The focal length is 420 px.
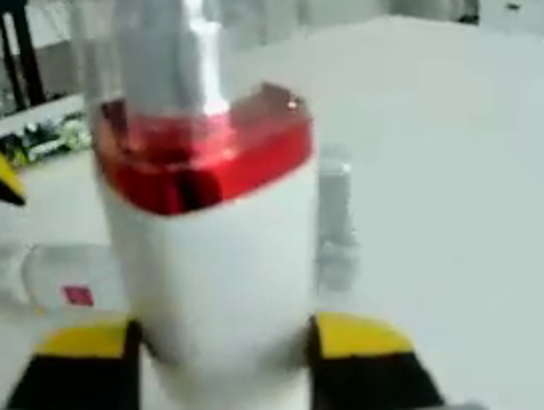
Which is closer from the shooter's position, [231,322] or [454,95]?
[231,322]

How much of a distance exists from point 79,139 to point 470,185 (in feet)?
1.190

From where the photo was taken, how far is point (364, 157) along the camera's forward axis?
344 mm

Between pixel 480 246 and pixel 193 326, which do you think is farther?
pixel 480 246

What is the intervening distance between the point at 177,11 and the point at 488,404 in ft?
0.604

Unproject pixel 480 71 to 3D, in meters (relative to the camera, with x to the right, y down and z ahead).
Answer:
(0.316, -0.184, 0.550)

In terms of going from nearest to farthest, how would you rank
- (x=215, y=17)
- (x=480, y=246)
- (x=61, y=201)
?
1. (x=215, y=17)
2. (x=480, y=246)
3. (x=61, y=201)

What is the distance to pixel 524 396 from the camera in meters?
0.148

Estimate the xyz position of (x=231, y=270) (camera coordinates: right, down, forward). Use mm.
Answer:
(-8, 13, 83)

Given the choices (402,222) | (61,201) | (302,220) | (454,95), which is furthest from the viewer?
(454,95)

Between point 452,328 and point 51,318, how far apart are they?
0.204 meters

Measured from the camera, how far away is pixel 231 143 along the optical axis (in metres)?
0.071

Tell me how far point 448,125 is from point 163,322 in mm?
375

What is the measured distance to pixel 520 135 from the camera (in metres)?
0.361

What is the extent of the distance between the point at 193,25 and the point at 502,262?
0.753 feet

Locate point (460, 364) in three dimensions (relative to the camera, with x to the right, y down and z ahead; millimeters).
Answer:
(87, 76, 170)

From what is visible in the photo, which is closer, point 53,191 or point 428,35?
point 53,191

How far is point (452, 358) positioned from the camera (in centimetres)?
17.4

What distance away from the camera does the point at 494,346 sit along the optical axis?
17.5 centimetres

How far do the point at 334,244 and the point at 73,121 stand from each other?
0.356m

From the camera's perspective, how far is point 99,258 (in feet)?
0.648

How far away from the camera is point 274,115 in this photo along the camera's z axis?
0.076 metres

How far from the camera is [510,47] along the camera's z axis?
688mm
